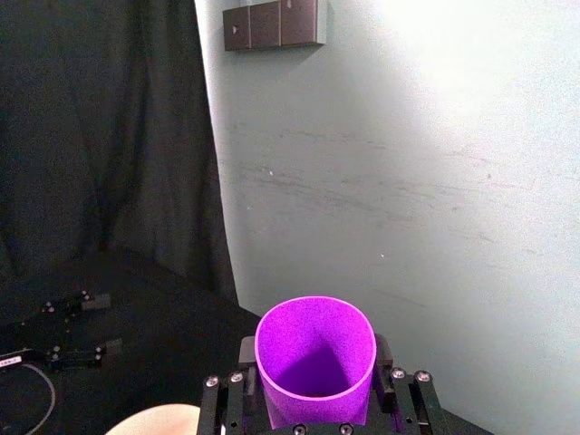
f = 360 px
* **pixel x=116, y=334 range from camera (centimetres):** 60
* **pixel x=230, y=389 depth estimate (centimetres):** 14
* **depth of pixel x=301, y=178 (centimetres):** 86
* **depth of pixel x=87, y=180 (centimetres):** 83
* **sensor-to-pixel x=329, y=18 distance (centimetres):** 71
